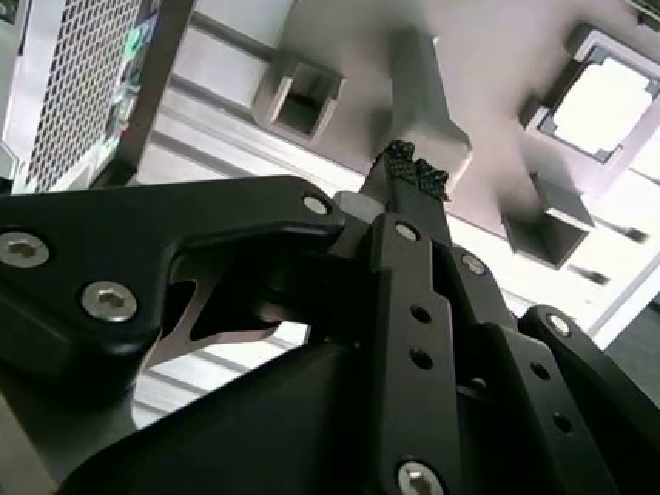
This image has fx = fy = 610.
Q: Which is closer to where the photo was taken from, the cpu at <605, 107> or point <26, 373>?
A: That would be point <26, 373>.
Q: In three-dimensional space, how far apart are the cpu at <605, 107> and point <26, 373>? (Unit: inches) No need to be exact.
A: They're about 13 inches apart.
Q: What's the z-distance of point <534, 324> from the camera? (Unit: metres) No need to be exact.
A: It's roughly 0.12 metres from the lens.
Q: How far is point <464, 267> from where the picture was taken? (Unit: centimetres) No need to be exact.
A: Somewhere near 13 centimetres.
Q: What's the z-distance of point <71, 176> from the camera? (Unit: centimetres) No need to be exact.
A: I'd say 30 centimetres.
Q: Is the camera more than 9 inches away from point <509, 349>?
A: no
